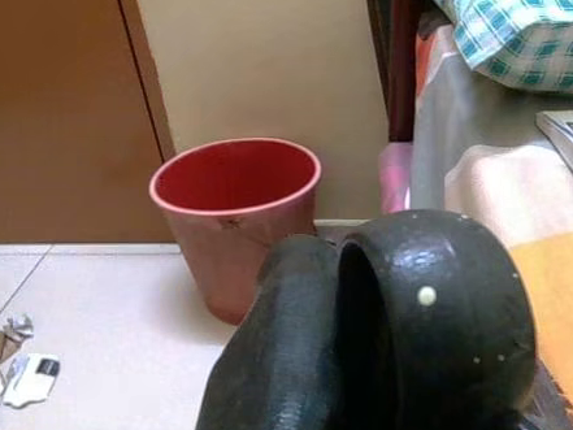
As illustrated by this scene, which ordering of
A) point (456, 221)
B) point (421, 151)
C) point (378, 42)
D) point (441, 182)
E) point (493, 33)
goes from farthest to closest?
point (378, 42)
point (421, 151)
point (441, 182)
point (493, 33)
point (456, 221)

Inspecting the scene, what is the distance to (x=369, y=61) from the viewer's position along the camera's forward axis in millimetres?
938

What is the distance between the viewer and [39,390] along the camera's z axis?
963 millimetres

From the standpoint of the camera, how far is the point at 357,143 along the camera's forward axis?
1.041m

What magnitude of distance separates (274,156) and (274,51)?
19.6 centimetres

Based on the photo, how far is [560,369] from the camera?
0.252 m

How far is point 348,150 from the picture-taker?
1053 millimetres

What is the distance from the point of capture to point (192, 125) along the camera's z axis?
1.083 meters

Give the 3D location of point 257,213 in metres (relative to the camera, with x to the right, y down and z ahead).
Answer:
(-0.045, -0.004, 0.861)

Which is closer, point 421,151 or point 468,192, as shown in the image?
point 468,192

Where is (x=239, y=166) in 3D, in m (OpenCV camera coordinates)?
(-0.092, -0.098, 1.075)

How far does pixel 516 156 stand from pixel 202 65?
0.731 m

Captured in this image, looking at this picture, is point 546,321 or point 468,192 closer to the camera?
point 546,321

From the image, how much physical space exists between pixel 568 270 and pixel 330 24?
72.4cm

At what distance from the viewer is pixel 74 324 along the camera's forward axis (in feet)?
3.582

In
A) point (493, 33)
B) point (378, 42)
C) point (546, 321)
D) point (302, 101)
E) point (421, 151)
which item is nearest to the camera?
point (546, 321)

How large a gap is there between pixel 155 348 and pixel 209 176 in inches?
13.65

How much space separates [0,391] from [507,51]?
978 millimetres

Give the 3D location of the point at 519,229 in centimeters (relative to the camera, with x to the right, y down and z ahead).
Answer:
(15.3, 0.9, 33.9)

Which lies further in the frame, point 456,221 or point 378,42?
point 378,42

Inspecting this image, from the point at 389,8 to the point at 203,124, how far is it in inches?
17.07

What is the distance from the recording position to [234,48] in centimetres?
97.4

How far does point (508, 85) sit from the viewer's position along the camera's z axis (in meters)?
0.423
